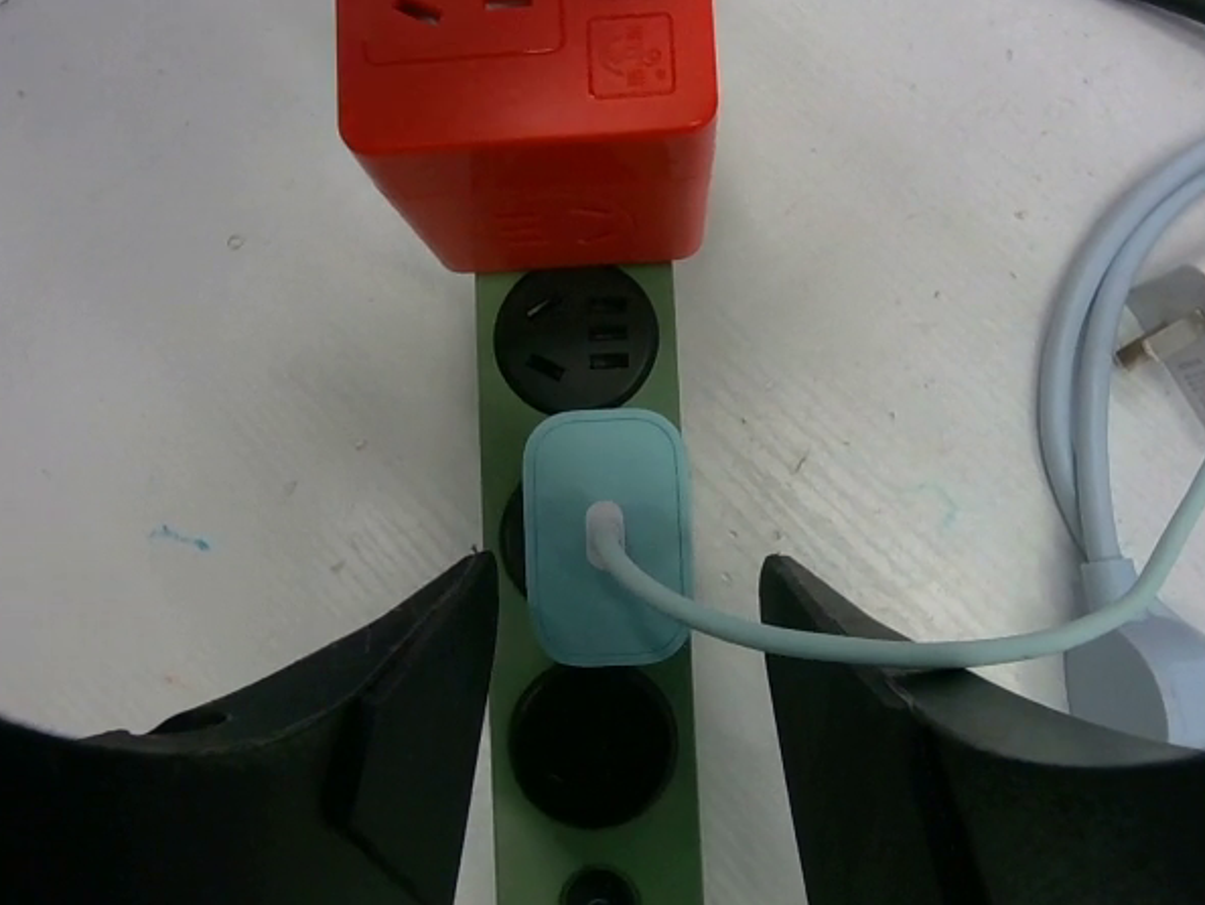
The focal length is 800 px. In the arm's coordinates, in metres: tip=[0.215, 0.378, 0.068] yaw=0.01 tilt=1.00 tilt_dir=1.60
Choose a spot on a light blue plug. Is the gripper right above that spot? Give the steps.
Light blue plug: at (611, 455)
Spot straight below the gripper: (627, 575)
Error right in the picture: about -0.002 m
Error up in the picture: about 0.019 m
Picture right, in the arm's axes = (cos(yaw), sin(yaw)) = (cos(0.01), sin(0.01)) = (1.000, 0.010)
Picture up, in the arm's axes = (-sin(yaw), cos(yaw)) = (-0.010, 1.000)
Move = error right * picture right + error up * picture up = -0.002 * (1.000, 0.010) + 0.019 * (-0.010, 1.000) = (-0.002, 0.019) m
Target = tip + move = (0.215, 0.378) + (-0.002, 0.019) = (0.213, 0.397) m
Length of the move = sqrt((-0.002)^2 + 0.019^2) = 0.019 m
Lined up (within 0.02 m)? 0.019 < 0.02, so yes
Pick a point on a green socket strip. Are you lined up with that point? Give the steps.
Green socket strip: at (652, 851)
Spot straight below the gripper: (627, 575)
Error right in the picture: about 0.003 m
Error up in the picture: about -0.059 m
Picture right, in the arm's axes = (cos(yaw), sin(yaw)) = (cos(0.01), sin(0.01)) = (1.000, 0.010)
Picture up, in the arm's axes = (-sin(yaw), cos(yaw)) = (-0.010, 1.000)
Move = error right * picture right + error up * picture up = 0.003 * (1.000, 0.010) + (-0.059) * (-0.010, 1.000) = (0.004, -0.059) m
Target = tip + move = (0.215, 0.378) + (0.004, -0.059) = (0.219, 0.319) m
Length of the move = sqrt(0.004^2 + (-0.059)^2) = 0.059 m
Lined up (within 0.02 m)? 0.059 >= 0.02, so no
